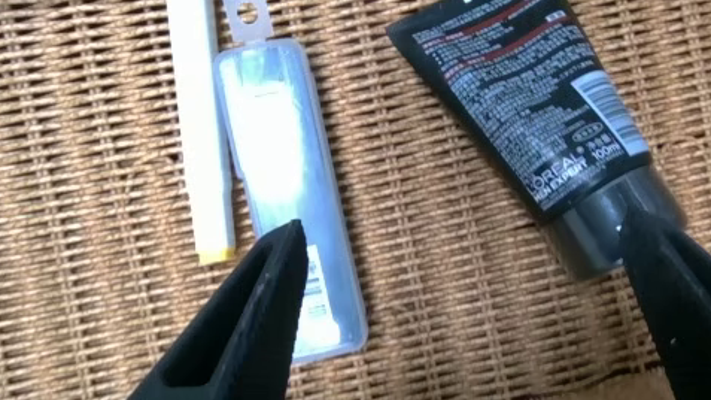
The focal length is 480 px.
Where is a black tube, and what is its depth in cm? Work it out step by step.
Position in the image: (546, 106)
Endpoints: (489, 154), (613, 84)
Span in the image = sqrt((613 - 489)**2 + (154 - 84)**2) = 142 px
Real span ~ 5.1 cm
Depth = focal length * real span / span in the image = 480 * 5.1 / 142 = 17.2 cm
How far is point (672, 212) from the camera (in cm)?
17.3
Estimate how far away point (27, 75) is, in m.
0.199
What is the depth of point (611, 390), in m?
0.203
